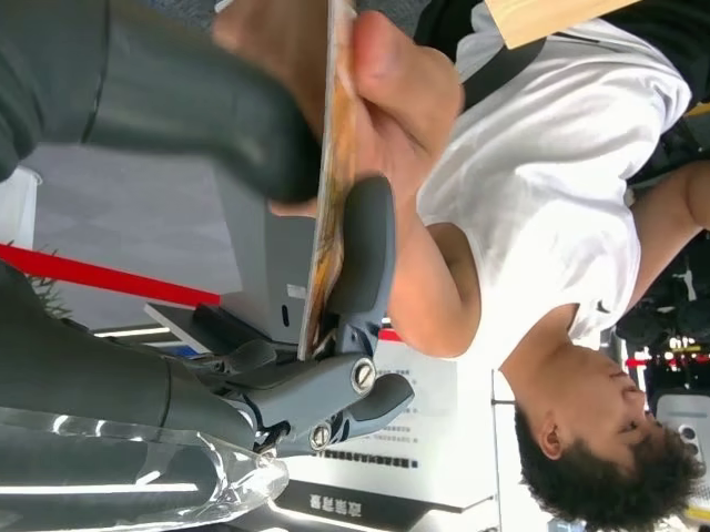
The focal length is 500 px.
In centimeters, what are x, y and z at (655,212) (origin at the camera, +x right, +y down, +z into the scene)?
(48.1, -8.7, 83.5)

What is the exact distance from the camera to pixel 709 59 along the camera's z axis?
2.102 feet

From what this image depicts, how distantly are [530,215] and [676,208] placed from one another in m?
0.32

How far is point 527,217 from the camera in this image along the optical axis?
66.6 centimetres

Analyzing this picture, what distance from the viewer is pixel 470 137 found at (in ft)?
2.18

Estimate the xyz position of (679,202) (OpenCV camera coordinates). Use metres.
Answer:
(0.508, -0.101, 0.818)

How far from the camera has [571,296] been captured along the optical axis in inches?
28.43

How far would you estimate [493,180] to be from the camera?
67.5cm

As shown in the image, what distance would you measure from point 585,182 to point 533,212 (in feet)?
0.29

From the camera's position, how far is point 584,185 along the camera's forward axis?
0.69m

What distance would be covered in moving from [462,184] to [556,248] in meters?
0.15

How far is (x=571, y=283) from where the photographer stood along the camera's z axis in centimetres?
71.6

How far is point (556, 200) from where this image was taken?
0.67m

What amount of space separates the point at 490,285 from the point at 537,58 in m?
0.29
